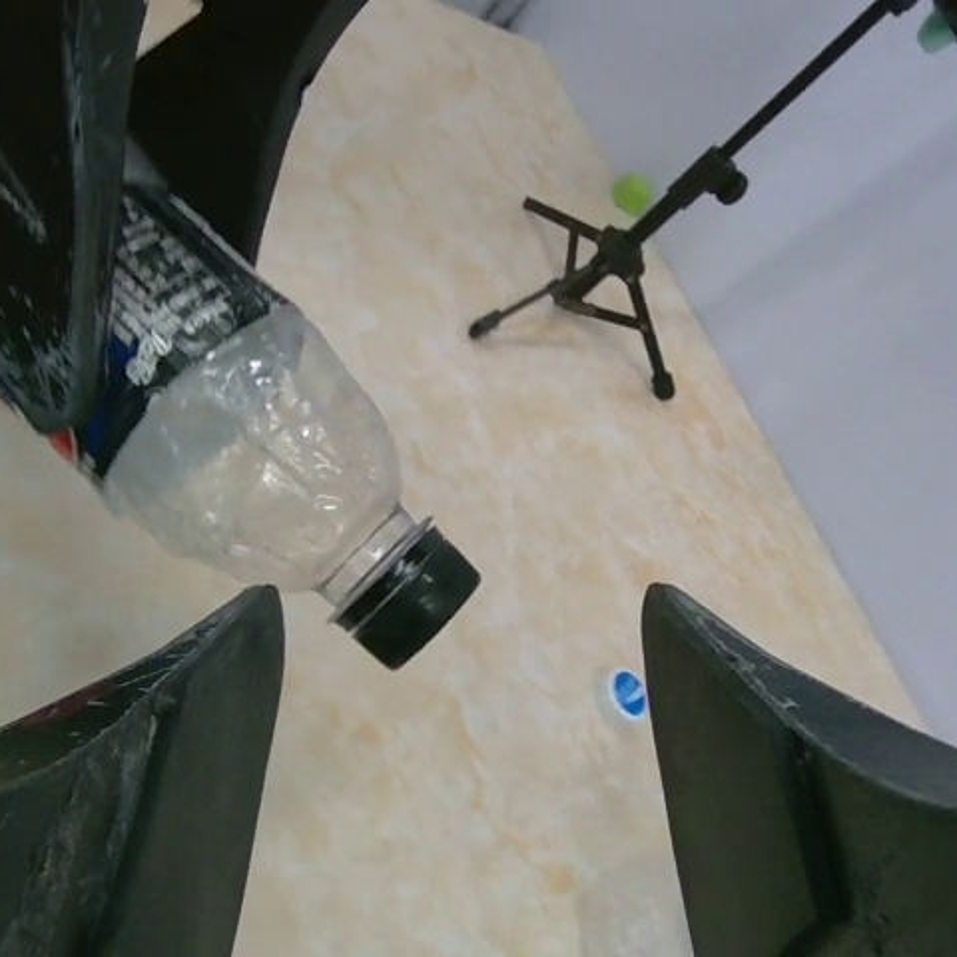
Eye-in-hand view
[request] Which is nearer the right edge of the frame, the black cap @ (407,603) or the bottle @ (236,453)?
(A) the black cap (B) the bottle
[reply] A
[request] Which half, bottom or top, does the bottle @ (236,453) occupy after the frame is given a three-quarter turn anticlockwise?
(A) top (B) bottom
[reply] A
